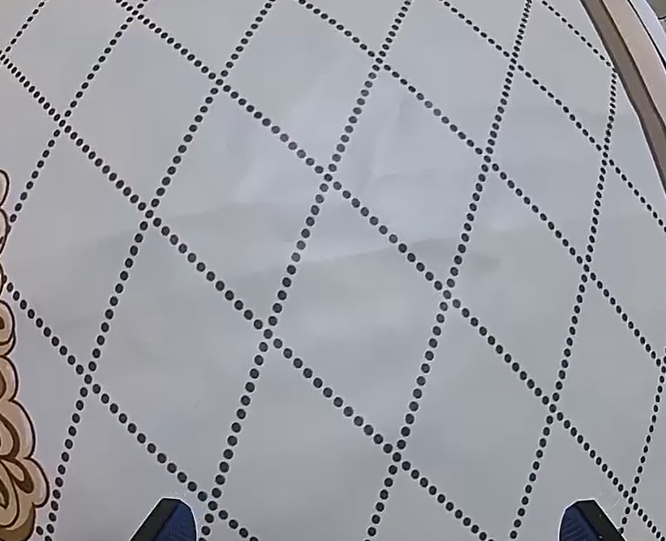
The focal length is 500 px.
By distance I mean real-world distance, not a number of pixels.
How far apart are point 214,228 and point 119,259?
3.6 cm

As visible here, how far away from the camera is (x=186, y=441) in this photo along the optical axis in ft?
0.508

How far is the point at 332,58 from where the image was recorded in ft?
0.646

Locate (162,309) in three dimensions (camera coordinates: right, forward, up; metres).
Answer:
(-0.058, 0.164, -0.012)

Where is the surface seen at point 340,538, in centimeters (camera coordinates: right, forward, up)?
(0.1, 15.3, -9.0)

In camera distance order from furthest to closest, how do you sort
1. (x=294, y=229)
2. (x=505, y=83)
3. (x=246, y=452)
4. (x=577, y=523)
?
(x=505, y=83), (x=294, y=229), (x=246, y=452), (x=577, y=523)

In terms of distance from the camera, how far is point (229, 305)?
16.8 centimetres

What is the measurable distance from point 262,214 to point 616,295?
0.488 feet

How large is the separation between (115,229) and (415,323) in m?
0.113

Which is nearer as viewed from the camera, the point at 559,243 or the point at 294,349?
the point at 294,349

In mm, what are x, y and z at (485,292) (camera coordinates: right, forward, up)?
(57, 181, -7)

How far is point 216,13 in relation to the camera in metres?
0.196

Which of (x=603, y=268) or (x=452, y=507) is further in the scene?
(x=603, y=268)

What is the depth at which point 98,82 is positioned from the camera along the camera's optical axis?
0.182 meters

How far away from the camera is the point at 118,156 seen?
0.175 meters

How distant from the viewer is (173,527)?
96 millimetres

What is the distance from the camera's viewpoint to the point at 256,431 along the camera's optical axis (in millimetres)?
159

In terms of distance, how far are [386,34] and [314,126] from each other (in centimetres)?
6.0

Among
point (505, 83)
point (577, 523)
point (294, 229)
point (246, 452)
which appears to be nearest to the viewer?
point (577, 523)

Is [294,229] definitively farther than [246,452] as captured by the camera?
Yes

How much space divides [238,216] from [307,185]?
0.027 m

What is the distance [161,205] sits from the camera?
17.3 cm

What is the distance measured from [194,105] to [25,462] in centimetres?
14.6
